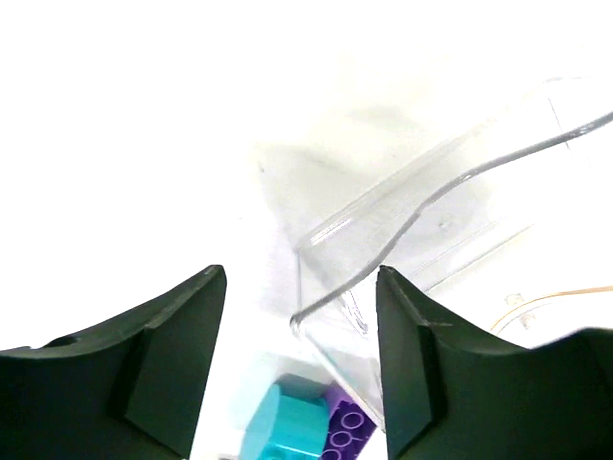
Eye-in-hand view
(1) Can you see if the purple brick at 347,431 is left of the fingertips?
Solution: No
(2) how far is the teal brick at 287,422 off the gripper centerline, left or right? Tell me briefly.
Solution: I'd say 0.4 cm left.
